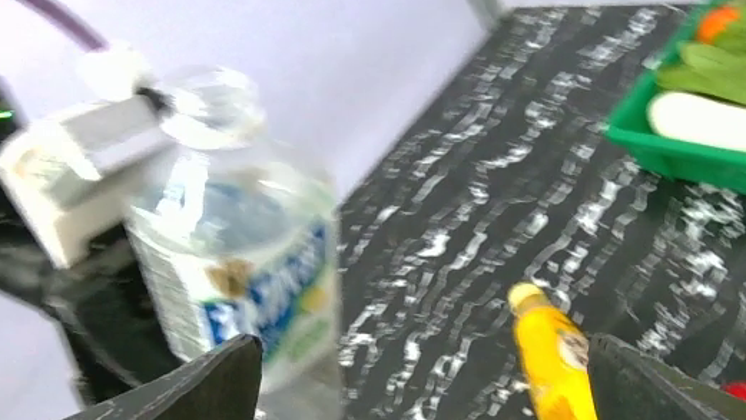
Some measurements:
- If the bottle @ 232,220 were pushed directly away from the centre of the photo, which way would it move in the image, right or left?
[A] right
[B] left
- B
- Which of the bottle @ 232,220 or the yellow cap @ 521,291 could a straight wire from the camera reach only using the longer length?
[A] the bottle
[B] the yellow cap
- B
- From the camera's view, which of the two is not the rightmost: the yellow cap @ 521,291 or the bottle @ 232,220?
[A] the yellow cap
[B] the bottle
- B
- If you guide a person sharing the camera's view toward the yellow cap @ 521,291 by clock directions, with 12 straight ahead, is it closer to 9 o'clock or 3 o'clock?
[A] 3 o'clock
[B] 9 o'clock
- A
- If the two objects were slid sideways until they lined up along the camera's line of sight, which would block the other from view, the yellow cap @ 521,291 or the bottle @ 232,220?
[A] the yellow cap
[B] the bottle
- B
